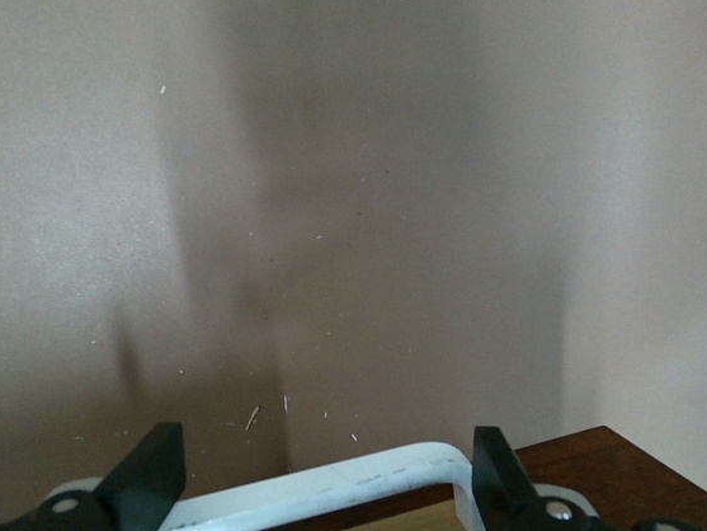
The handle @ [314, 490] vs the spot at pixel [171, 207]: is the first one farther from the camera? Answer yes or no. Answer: no
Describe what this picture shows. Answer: A bent white bar and black gripper parts are at the bottom of the view, next to a dark wooden corner, with a smooth greyish-brown surface dotted with bits of debris behind them.
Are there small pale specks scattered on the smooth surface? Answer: Yes, small pale specks are scattered across it.
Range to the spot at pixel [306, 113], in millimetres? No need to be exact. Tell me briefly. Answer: About 252 millimeters.
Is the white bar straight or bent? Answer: It is bent, curving downward near its right end.
